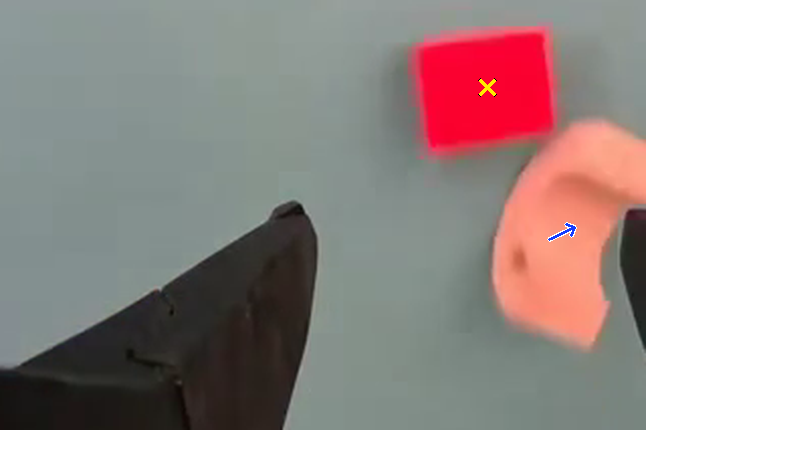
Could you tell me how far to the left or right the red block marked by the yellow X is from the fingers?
0.9 cm right
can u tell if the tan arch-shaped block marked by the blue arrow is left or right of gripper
Right
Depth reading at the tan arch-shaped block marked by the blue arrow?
Around 18.7 cm
